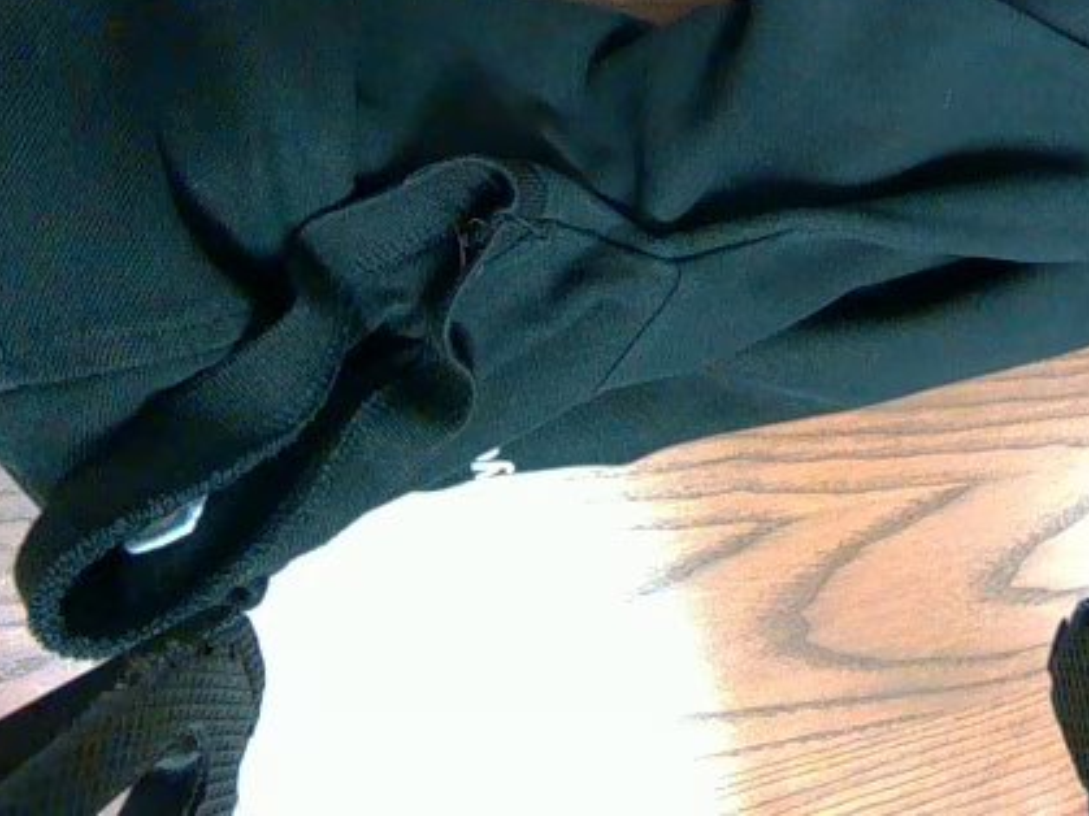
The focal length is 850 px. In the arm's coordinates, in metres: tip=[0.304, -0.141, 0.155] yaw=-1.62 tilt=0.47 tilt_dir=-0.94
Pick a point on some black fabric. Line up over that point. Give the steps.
Black fabric: pixel (302, 222)
Where the gripper would land: (471, 410)
Offset right in the picture ≈ -0.036 m
Offset up in the picture ≈ 0.045 m
Picture right, in the arm's axes = (cos(yaw), sin(yaw)) = (cos(-1.62), sin(-1.62)) = (-0.049, -0.999)
Picture up, in the arm's axes = (-sin(yaw), cos(yaw)) = (0.999, -0.049)
Move = offset right · picture right + offset up · picture up = -0.036 · (-0.049, -0.999) + 0.045 · (0.999, -0.049) = (0.047, 0.034) m
New position = tip + move = (0.304, -0.141) + (0.047, 0.034) = (0.351, -0.107) m
Length of the move = √(0.047² + 0.034²) = 0.058 m
Lined up before the move (within 0.02 m)? 0.058 ≥ 0.02, so no
